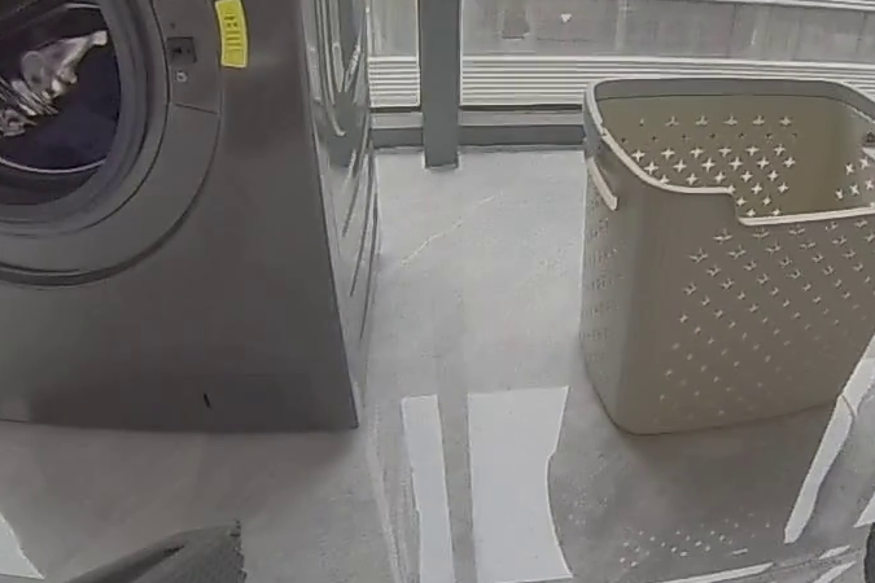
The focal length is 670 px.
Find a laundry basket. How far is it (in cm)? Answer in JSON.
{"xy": [756, 240], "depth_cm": 61.7}
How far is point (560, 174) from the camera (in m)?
1.29
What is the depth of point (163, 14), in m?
0.47
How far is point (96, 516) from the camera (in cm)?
61.1
